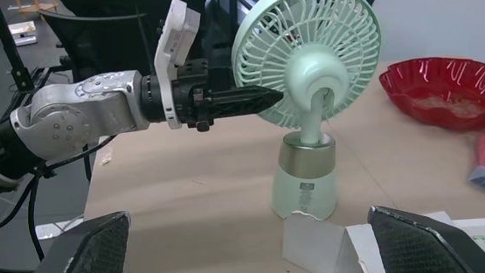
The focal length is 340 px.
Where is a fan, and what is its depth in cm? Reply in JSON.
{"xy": [307, 42], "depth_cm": 31.3}
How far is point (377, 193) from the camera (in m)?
0.435
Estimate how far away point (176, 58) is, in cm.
31.6
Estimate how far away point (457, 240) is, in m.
0.071
